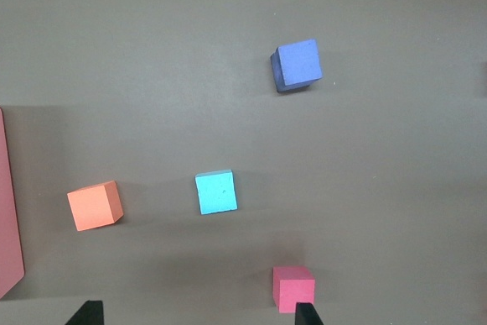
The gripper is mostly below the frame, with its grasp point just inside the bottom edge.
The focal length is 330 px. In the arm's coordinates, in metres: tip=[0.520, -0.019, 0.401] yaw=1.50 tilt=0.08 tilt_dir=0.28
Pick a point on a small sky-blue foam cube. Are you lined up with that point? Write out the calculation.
Small sky-blue foam cube: at (215, 189)
Spot straight below the gripper: (209, 191)
Gap right in the image ≈ 0.010 m
Gap up in the image ≈ 0.004 m
Image right, in the arm's axes = (cos(yaw), sin(yaw)) = (cos(1.50), sin(1.50)) = (0.071, 0.997)
Image up, in the arm's axes = (-sin(yaw), cos(yaw)) = (-0.997, 0.071)
Move = gap right · image right + gap up · image up = 0.010 · (0.071, 0.997) + 0.004 · (-0.997, 0.071) = (-0.003, 0.010) m
New position = tip + move = (0.520, -0.019) + (-0.003, 0.010) = (0.517, -0.009) m
Length of the move = √((-0.003)² + 0.010²) = 0.010 m
Lined up (within 0.02 m)? 0.010 < 0.02, so yes
